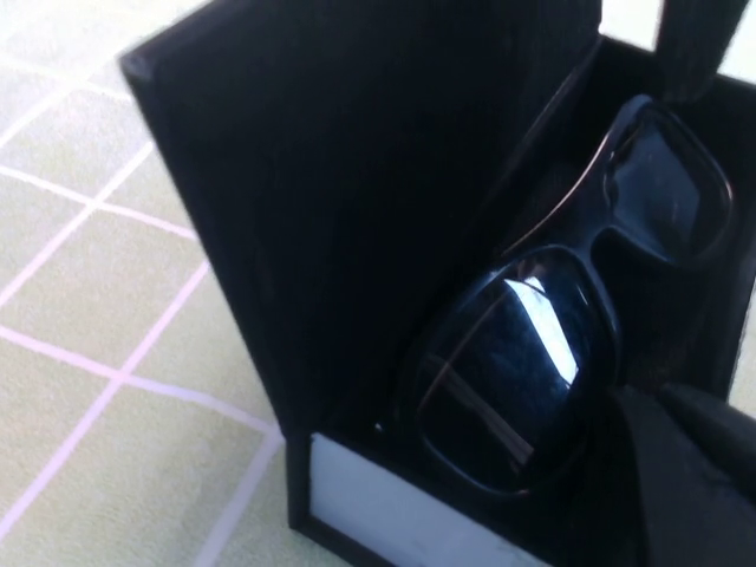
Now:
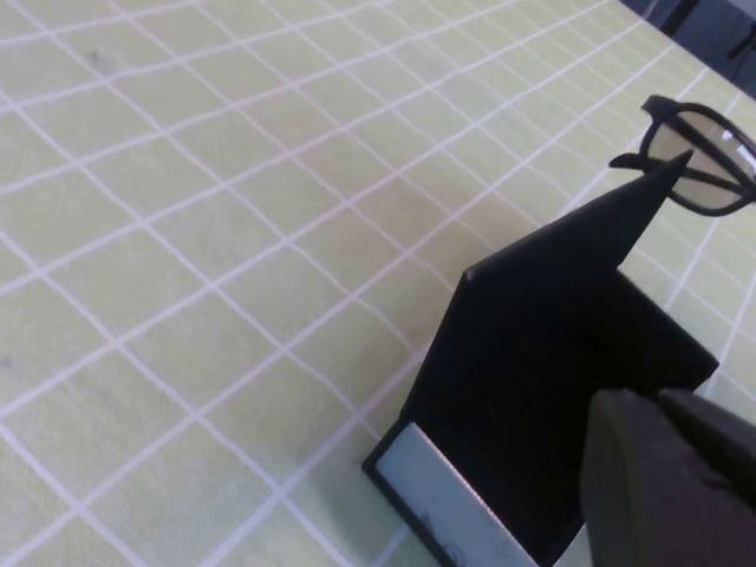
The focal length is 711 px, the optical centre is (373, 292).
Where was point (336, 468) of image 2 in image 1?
[252, 542]
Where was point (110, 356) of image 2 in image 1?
out of view
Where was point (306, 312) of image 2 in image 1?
[147, 302]
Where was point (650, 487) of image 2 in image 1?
on the gripper
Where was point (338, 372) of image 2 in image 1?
[221, 375]
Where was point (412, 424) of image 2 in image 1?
[317, 436]
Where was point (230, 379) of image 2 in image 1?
[32, 467]
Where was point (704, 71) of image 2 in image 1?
out of view
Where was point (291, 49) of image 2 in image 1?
out of view
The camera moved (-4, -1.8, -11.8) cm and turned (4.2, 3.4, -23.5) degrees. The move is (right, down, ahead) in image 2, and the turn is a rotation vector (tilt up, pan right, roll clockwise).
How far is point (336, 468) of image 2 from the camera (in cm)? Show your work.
Same point in image 1: (252, 542)
Lens distortion: small
Without the rotation = (252, 542) rotated by (-4.2, -3.4, 23.5) degrees = (101, 524)
Shift in x = 101 - 336 = -235 px
Pixels from centre = 101 - 373 = -272 px
Depth = (focal length * move right - pixels from centre * move ahead) / shift = (711 * (-4) - (-272) * (-11.8)) / (-235) = (-2844 - 3209.6) / (-235) = -6053.6 / (-235) = 25.8 cm
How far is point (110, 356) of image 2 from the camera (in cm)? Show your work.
Same point in image 1: out of view, so can't triangulate
Depth by eye ~ 25.2 cm
